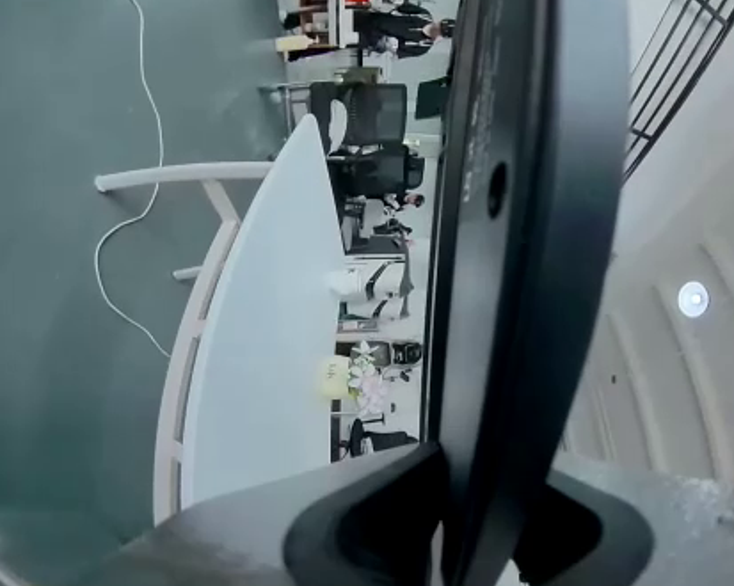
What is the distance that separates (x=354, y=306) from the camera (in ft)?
10.553

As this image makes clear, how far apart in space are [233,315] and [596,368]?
253.39 inches

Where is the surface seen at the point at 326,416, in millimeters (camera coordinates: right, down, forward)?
(-125, 335, 722)

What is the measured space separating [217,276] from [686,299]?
417.7 cm

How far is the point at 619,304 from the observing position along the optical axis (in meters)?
3.660

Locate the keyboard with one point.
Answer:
[521, 167]

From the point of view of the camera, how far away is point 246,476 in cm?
32.6

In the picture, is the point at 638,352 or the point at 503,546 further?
the point at 638,352

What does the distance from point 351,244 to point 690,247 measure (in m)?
4.932

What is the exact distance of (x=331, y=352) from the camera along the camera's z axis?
82.3 cm

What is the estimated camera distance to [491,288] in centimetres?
5.7

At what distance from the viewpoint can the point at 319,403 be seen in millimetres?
675

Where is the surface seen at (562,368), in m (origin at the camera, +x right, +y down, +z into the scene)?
(0.042, 0.017, 0.047)

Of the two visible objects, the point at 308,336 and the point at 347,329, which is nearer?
the point at 308,336

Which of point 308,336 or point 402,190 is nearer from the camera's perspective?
point 308,336

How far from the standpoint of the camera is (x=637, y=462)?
2.661 meters

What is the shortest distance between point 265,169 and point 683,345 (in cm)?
544.1

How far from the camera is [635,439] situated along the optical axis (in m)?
2.843
